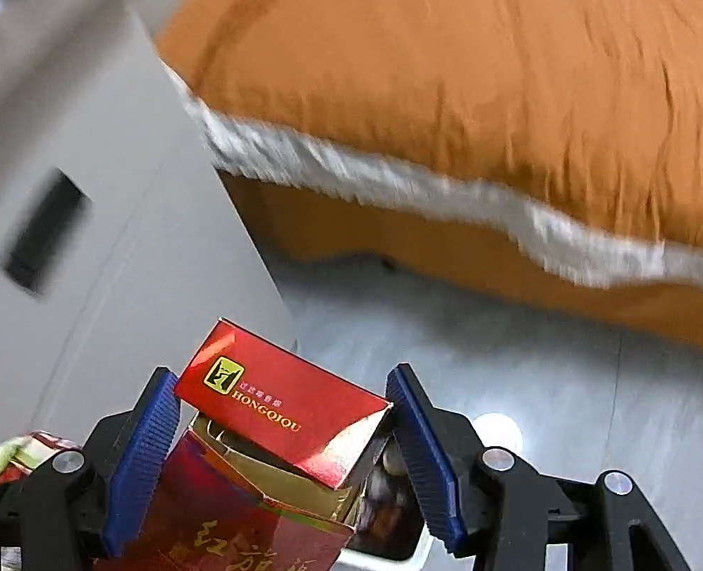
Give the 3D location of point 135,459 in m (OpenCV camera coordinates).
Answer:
(-0.044, 0.038, 0.078)

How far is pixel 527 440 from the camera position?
77.6 centimetres

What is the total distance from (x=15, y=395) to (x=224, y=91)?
47.5 cm

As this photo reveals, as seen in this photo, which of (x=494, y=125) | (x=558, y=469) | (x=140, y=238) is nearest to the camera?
(x=140, y=238)

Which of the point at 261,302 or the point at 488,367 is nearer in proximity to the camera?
the point at 261,302

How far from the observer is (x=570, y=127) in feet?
1.541

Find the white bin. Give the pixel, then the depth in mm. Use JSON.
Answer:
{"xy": [387, 565], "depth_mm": 459}

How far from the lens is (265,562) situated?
0.090 m

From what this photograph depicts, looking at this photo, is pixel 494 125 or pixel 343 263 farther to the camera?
pixel 343 263

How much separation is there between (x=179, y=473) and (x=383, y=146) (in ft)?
1.596

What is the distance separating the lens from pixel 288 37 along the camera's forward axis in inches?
21.59

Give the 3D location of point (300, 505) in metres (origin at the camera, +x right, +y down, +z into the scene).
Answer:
(-0.011, 0.054, 0.096)

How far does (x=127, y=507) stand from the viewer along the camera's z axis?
68 mm

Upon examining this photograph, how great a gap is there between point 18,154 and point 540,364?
0.913 meters

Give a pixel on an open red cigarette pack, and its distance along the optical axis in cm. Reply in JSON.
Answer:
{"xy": [254, 513], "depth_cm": 9.4}

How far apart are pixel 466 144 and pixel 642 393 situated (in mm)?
714

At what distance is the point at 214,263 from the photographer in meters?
0.451

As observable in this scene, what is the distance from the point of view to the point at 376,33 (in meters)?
0.542

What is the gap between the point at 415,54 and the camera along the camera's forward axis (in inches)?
20.44
